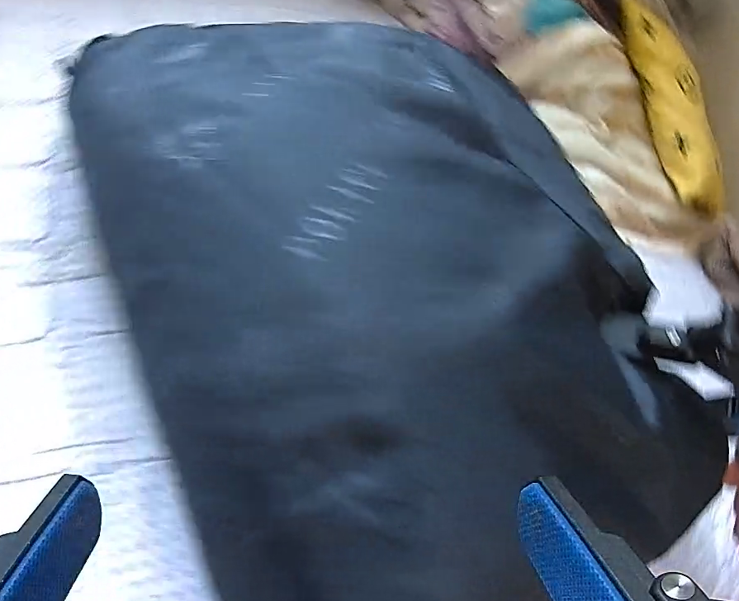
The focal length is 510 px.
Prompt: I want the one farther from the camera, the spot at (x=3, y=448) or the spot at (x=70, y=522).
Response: The spot at (x=3, y=448)

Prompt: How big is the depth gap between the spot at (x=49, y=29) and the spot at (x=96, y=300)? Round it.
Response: 10 cm

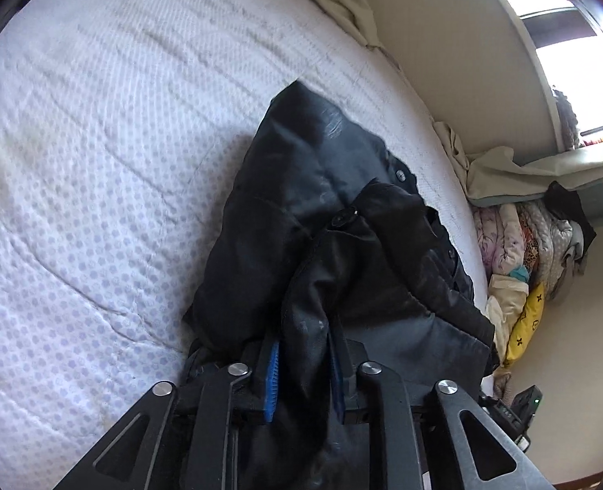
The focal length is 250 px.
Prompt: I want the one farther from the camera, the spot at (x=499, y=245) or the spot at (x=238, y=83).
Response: The spot at (x=499, y=245)

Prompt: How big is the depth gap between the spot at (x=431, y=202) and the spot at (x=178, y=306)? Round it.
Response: 31 cm

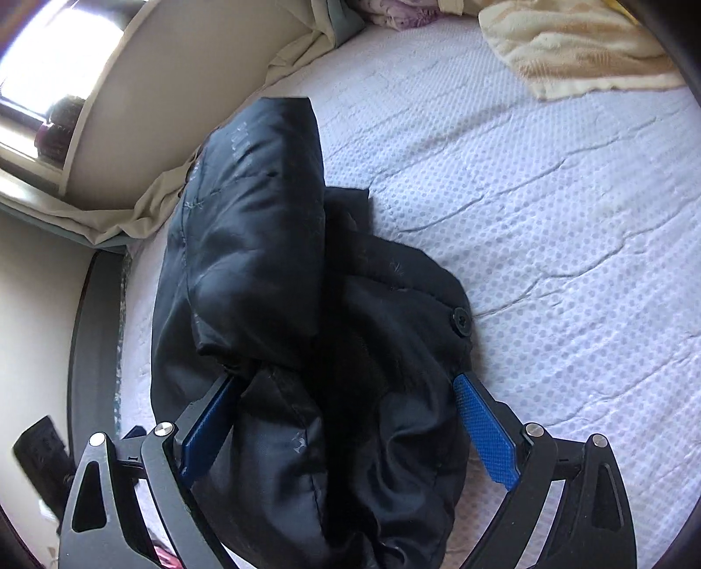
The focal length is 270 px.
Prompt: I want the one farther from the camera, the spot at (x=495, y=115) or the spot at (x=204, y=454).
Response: The spot at (x=495, y=115)

